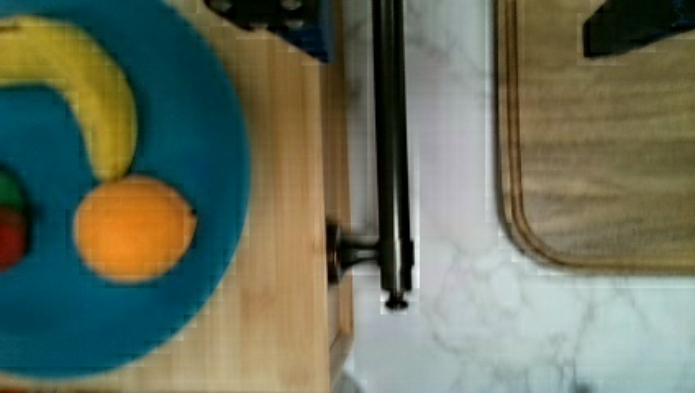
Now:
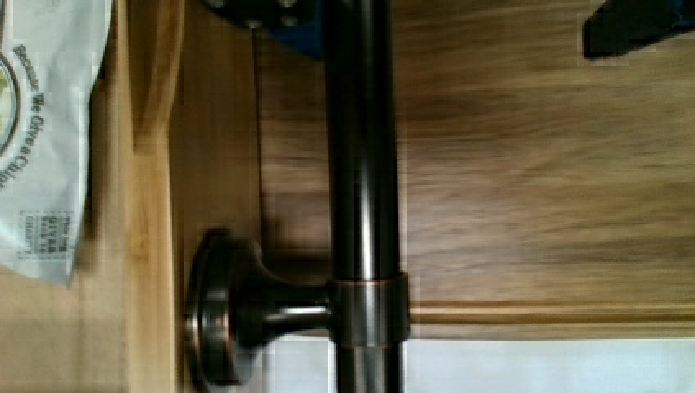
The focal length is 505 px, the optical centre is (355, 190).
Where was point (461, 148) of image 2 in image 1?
[668, 170]
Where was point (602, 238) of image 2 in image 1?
out of view
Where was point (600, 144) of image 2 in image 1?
out of view
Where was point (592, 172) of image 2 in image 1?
out of view
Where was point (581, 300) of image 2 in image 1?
out of view
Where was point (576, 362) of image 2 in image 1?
out of view
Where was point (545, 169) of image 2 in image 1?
out of view
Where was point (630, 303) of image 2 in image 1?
out of view
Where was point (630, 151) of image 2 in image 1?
out of view
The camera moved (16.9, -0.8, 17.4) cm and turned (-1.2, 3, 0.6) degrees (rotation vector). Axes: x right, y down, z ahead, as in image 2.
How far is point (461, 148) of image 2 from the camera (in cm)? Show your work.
In image 1: (668, 170)
Lens distortion: small
Corrected for the turn = (668, 170) rotated by (1.2, -3, -0.6) degrees = (633, 157)
Parallax in x = 633 − 461 = 172 px
Pixels from centre = 633 − 355 = 278 px
Depth = (focal length × move right − pixels from centre × move ahead) ÷ parallax = (505 × 16.9 − 278 × 17.4) ÷ 172 = (8534.5 − 4837.2) ÷ 172 = 3697.3 ÷ 172 = 21.5 cm
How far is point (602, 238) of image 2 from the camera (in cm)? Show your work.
In image 1: out of view, so can't triangulate
Estimated depth ≈ 21.6 cm
